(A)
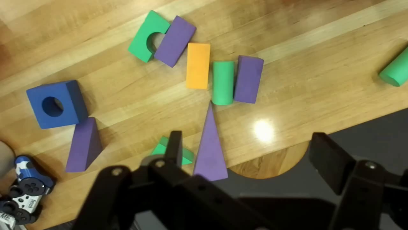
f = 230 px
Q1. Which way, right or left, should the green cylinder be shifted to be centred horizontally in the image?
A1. left

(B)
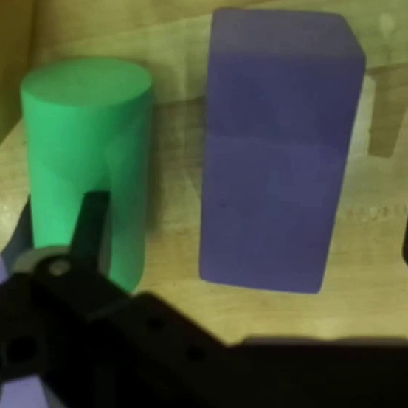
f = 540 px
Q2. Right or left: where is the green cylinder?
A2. left

